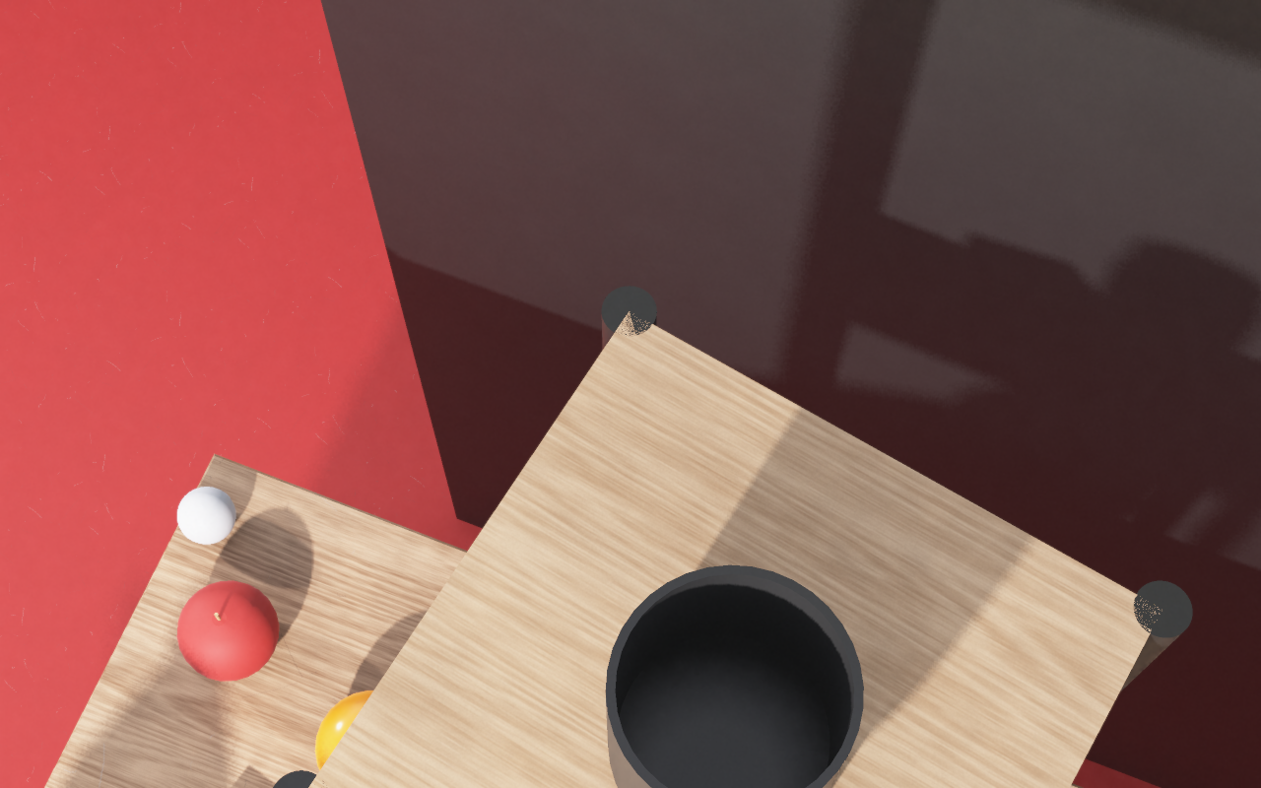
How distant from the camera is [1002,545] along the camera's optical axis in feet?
2.24

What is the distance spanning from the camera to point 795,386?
154.8 cm

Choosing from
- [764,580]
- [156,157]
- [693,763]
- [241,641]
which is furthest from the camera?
[156,157]

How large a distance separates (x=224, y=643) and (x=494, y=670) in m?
0.62

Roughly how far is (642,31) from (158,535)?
1332mm

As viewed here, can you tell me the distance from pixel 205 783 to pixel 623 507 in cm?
68.0

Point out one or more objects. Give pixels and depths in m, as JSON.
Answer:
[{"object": "ball", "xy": [206, 515], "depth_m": 1.297}]

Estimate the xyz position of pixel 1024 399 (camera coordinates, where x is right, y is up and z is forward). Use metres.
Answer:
(0.291, -0.004, 1.408)

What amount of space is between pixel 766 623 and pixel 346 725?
2.079ft

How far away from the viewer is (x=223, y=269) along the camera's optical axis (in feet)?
7.95

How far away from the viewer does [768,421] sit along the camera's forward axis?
0.70m

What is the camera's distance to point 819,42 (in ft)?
3.58

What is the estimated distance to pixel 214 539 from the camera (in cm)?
130.6

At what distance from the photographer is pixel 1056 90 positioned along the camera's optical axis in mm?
1046

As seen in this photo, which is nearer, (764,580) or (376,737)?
(764,580)

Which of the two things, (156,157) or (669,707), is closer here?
(669,707)

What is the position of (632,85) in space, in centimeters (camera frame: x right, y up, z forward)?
(0.2, 19.7, 121.6)

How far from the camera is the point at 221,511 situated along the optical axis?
51.24 inches
